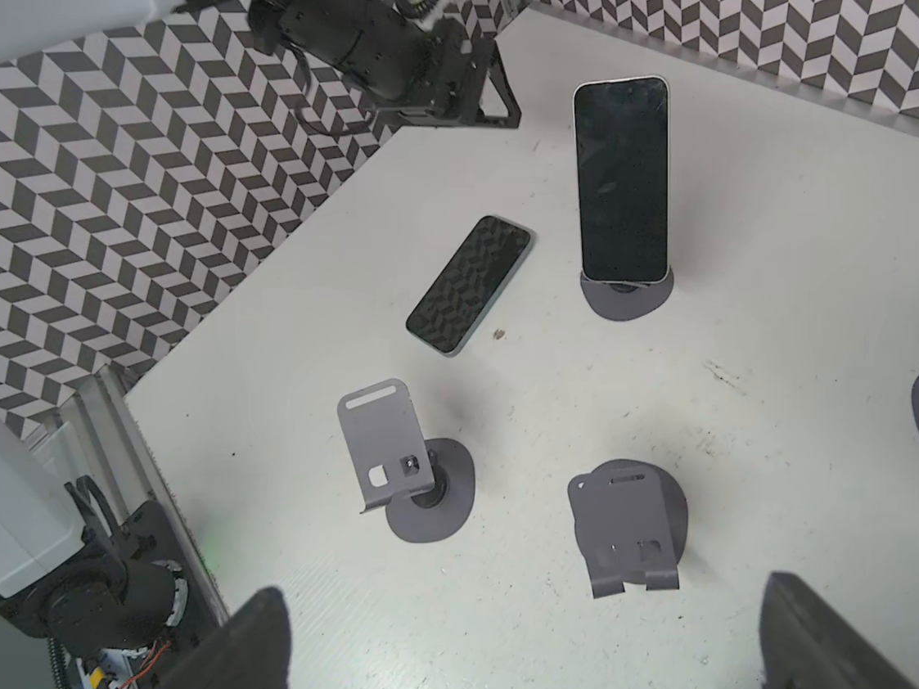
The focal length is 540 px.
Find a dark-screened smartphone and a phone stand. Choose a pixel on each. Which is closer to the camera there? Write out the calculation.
Dark-screened smartphone: at (447, 313), depth ~ 54.7 cm
Phone stand: at (414, 477), depth ~ 41.0 cm
Depths: 41.0 < 54.7
Closer: phone stand
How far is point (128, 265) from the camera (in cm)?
64.7
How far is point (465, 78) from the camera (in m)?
0.425
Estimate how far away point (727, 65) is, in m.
0.640
